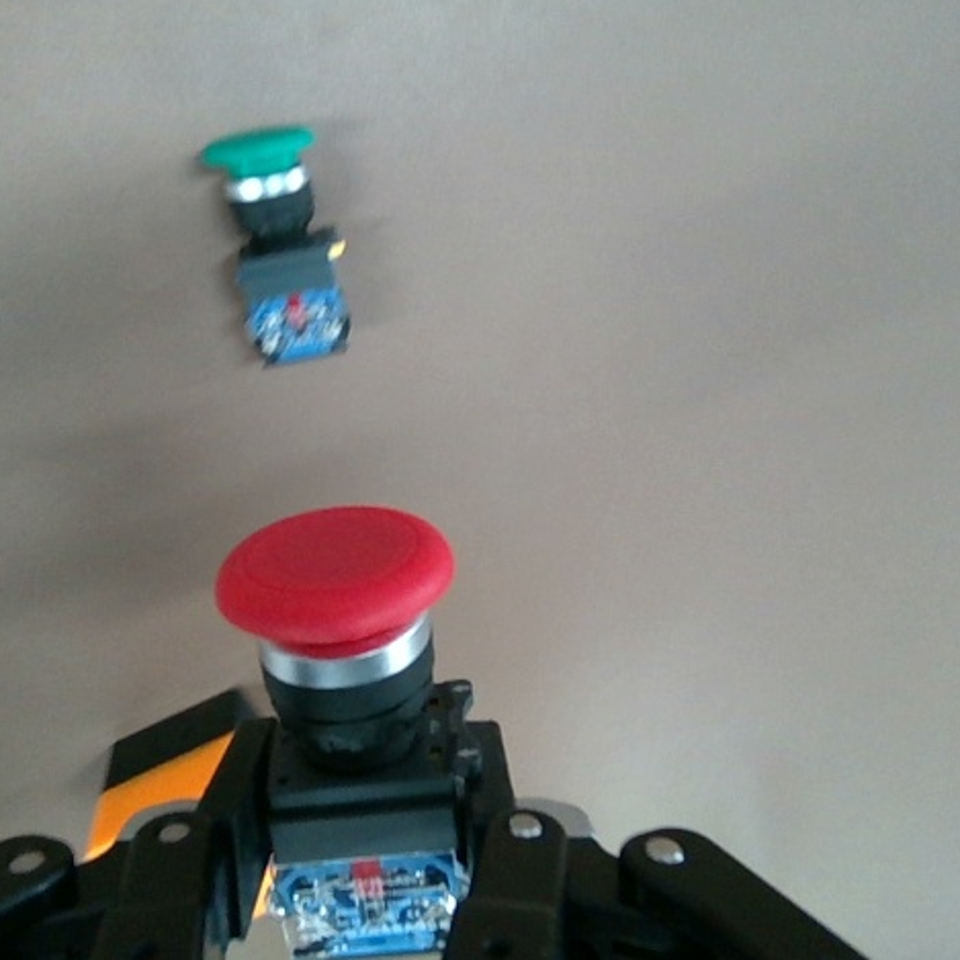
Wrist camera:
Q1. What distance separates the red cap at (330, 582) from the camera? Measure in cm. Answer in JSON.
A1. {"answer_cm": 12.6}

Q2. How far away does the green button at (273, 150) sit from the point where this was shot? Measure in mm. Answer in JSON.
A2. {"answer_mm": 263}

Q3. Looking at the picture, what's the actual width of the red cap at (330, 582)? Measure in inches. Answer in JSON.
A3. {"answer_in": 1.6}

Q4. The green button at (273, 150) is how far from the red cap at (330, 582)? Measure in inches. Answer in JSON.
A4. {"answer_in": 7.4}

